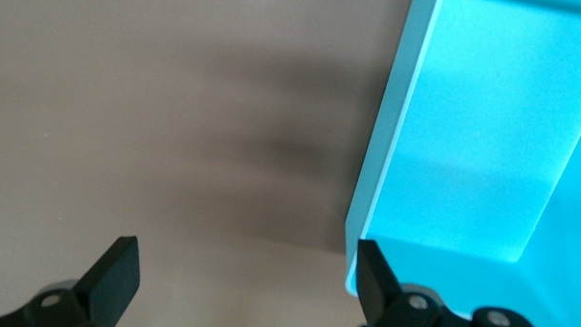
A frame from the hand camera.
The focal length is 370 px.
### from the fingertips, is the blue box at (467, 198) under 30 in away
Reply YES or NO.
YES

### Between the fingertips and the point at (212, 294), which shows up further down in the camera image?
the point at (212, 294)

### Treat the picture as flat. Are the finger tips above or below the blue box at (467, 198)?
below

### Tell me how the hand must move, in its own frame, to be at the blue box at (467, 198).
right: 9.4 in, down: 2.9 in, forward: 10.4 in

